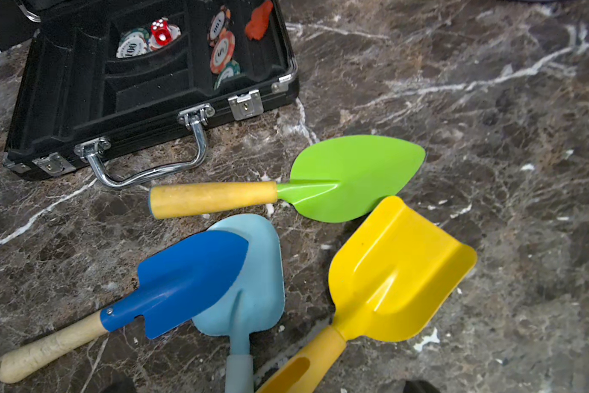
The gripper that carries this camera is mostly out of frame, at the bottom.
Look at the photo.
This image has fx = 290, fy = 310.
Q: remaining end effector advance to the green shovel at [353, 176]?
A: 16.4cm
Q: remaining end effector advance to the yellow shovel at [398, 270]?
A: 10.2cm
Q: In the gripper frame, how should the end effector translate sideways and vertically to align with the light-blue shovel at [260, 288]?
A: left by 0.6cm / down by 4.1cm
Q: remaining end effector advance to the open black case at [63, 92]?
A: 29.4cm
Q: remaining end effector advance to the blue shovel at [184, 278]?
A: 11.6cm
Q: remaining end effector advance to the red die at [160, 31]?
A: 31.3cm
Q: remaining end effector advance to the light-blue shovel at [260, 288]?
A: 10.5cm
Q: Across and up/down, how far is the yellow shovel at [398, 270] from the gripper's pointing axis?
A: right by 8.9cm / down by 2.4cm
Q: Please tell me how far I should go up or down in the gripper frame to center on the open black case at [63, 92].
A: up by 7.1cm
